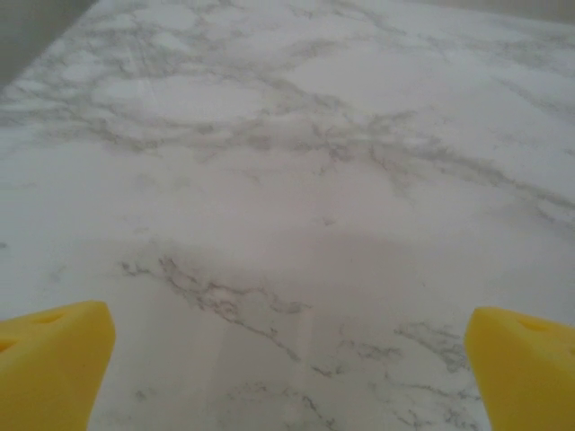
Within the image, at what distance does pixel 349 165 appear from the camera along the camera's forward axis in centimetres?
22.2

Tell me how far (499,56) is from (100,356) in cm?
35.9

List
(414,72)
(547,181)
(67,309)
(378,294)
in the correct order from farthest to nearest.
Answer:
(414,72), (547,181), (378,294), (67,309)

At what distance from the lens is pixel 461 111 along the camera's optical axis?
0.840 feet

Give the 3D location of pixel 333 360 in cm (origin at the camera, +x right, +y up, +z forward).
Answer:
(2.2, -6.5, 15.6)

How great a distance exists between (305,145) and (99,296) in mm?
147

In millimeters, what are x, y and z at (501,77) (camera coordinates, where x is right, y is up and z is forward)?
(176, 112, 282)

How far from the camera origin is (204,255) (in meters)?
0.183

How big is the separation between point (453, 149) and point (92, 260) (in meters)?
0.229

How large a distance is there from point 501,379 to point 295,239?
4.80 inches

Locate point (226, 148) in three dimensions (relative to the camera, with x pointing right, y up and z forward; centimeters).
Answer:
(-3.8, 4.3, 22.6)

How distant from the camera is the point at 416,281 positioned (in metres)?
0.179

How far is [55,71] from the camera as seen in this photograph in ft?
0.864

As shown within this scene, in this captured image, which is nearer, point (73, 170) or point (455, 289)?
point (455, 289)

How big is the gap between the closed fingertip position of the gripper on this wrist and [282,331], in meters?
0.072

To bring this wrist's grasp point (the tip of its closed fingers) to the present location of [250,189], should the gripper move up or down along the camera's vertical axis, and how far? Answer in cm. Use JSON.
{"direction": "up", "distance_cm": 4.4}

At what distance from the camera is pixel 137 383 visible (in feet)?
0.485

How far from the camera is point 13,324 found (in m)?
0.077

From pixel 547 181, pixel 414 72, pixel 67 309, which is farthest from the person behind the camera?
pixel 414 72

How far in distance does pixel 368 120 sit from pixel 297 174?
72 mm

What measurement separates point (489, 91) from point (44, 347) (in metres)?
0.315

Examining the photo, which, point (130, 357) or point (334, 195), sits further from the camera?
point (334, 195)

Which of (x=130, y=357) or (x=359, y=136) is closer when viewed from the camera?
(x=130, y=357)

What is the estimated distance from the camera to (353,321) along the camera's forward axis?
0.547ft

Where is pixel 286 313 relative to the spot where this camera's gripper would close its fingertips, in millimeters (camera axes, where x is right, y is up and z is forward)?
(-1, -18, 72)

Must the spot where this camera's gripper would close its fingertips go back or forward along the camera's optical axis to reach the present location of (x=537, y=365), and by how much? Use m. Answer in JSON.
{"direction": "back", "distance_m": 0.027}

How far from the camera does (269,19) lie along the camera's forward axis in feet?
1.044
